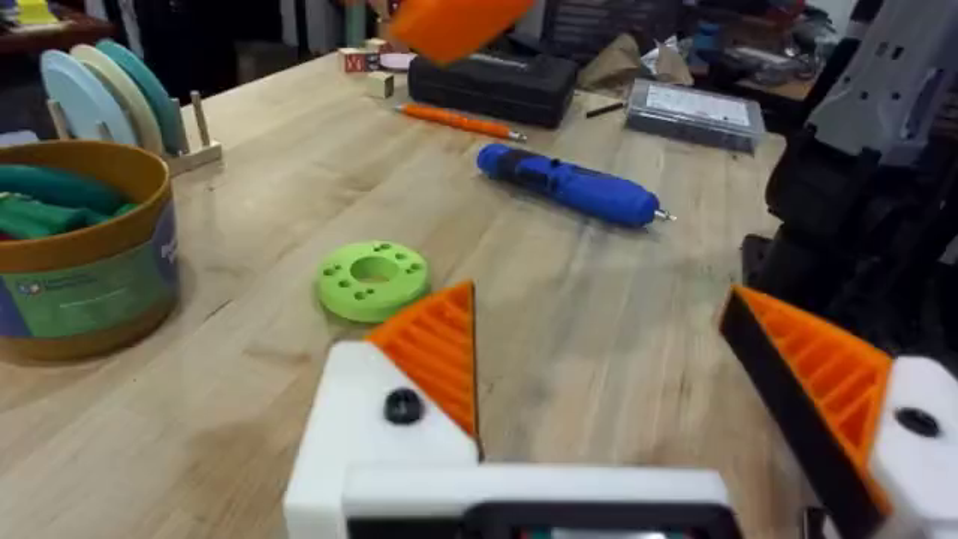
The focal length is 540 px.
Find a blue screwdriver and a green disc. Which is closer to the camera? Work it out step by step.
Blue screwdriver: at (569, 181), depth ≈ 56.8 cm
Green disc: at (371, 282), depth ≈ 44.4 cm
Depths: 44.4 < 56.8
Closer to the camera: green disc
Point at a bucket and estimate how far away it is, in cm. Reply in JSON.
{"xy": [90, 255], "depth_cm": 31.1}
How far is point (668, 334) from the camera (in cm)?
43.7
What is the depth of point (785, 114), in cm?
130.6
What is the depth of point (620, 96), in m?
0.95
